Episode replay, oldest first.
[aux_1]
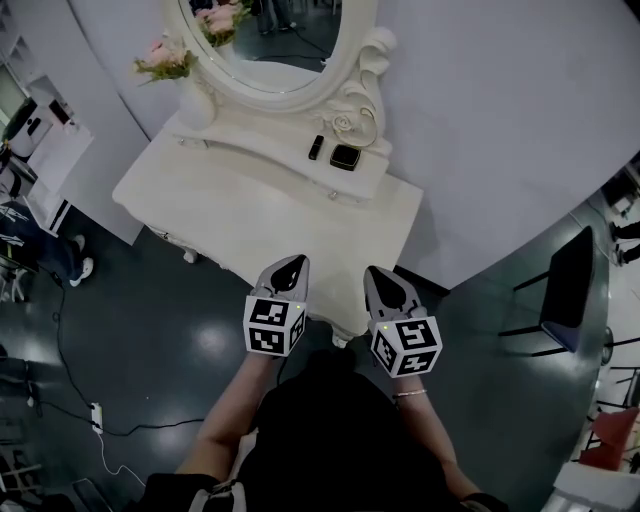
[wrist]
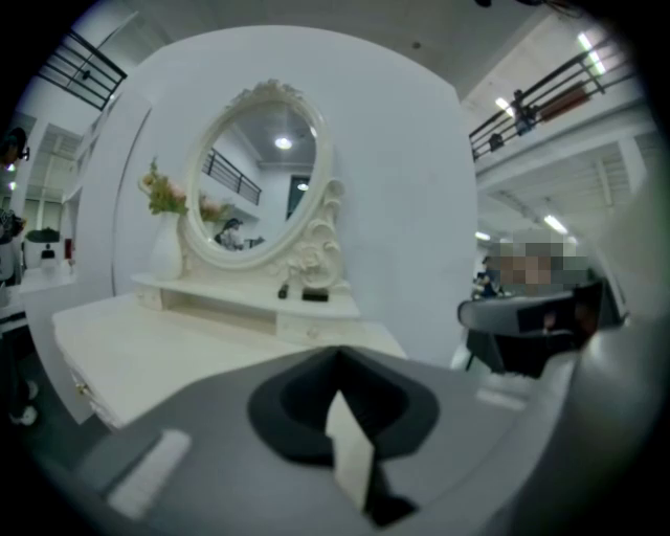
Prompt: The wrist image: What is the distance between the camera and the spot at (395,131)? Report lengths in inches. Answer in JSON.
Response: {"estimate_in": 18.5}

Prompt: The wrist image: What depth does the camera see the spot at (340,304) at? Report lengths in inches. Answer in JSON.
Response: {"estimate_in": 14.7}

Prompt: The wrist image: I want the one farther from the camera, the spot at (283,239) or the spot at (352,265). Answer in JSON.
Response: {"estimate": "spot at (352,265)"}

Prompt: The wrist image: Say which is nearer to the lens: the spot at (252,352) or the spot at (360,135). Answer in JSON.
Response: {"estimate": "spot at (252,352)"}

